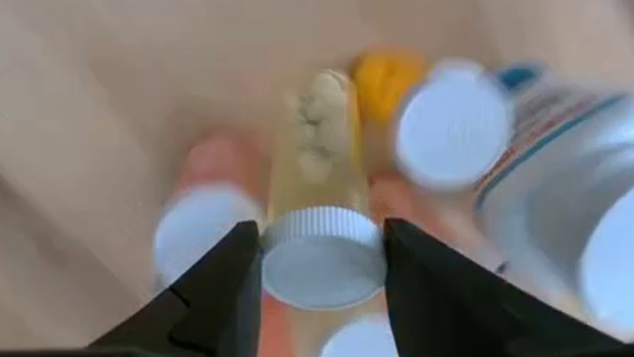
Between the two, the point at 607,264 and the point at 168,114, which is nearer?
the point at 607,264

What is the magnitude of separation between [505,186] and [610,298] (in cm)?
3.1

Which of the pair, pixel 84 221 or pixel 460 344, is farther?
pixel 84 221

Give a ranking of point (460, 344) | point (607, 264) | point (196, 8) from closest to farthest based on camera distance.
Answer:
point (460, 344) → point (607, 264) → point (196, 8)

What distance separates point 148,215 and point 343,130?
8.1cm

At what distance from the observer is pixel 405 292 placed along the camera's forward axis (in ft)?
0.292

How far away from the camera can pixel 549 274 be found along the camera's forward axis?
11.7cm

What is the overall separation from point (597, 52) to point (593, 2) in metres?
0.017

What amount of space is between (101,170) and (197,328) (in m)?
0.121

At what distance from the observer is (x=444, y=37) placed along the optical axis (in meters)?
0.169

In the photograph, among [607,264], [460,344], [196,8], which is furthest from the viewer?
[196,8]

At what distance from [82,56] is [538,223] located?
5.25 inches

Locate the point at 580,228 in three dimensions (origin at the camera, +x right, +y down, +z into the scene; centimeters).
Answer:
(5.0, 0.9, 10.3)

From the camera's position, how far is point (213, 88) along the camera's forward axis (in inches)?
6.43

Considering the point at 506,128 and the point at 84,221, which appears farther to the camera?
the point at 84,221

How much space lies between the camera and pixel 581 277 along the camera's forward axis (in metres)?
0.105

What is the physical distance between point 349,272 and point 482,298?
3.2 centimetres

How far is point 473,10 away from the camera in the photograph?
0.168m

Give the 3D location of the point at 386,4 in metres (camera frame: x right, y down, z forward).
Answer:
(0.022, -0.055, 0.162)

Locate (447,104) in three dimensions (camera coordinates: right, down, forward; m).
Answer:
(0.028, -0.016, 0.115)

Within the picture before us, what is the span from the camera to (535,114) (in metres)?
0.133

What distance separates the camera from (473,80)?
0.116m

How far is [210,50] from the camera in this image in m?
0.158
